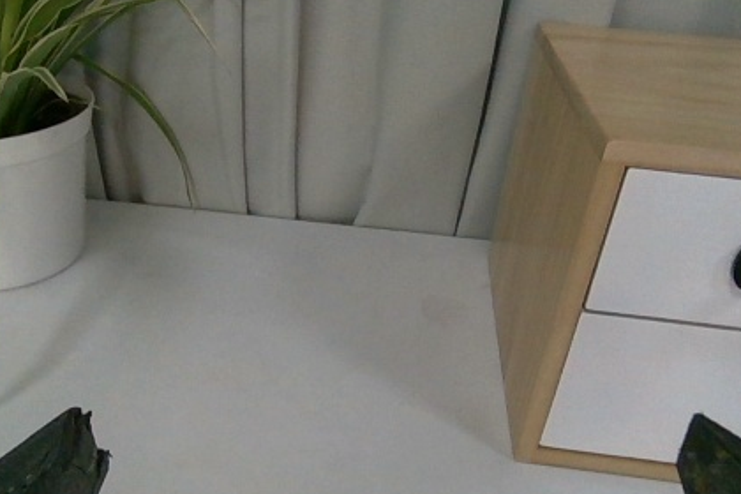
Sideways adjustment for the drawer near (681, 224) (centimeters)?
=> 17 cm to the right
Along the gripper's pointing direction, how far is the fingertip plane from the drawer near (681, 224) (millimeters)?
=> around 234 mm
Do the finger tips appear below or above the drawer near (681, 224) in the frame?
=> below
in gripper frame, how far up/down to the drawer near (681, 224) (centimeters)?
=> 7 cm down
